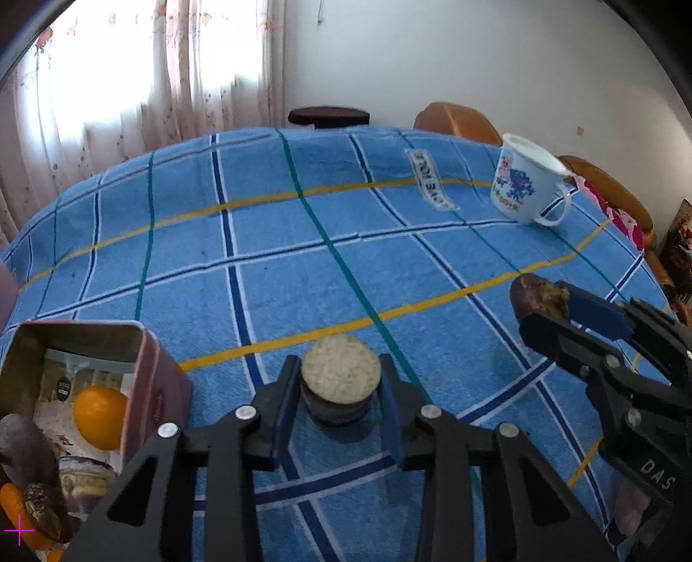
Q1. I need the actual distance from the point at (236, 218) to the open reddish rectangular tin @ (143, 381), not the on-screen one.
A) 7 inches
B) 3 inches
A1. A)

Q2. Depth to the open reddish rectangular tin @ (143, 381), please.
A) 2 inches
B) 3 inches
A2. B)

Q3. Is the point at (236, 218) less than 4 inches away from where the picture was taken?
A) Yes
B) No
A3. B)

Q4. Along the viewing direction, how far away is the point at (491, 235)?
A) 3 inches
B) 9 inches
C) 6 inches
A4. B)

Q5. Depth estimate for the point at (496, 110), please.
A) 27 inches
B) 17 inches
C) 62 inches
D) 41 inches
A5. C)

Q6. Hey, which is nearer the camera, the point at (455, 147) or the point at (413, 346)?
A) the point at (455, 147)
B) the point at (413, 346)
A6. B)

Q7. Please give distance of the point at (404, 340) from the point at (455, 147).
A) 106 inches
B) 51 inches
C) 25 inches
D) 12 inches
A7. D)

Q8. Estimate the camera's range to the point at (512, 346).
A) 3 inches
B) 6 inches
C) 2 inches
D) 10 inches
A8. B)

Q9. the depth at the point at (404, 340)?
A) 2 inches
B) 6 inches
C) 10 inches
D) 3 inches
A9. B)

